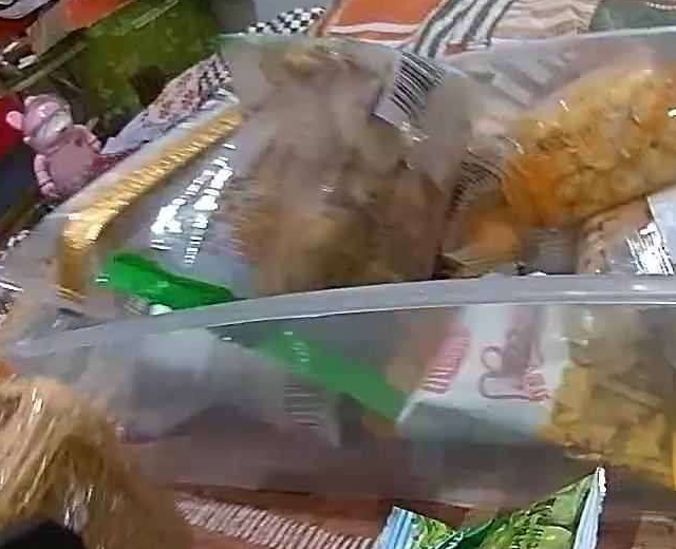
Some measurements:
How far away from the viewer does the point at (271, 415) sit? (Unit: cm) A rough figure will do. Estimated at 16cm.
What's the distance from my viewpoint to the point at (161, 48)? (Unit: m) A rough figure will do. 1.65m, roughly.
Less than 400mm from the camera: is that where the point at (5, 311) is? no
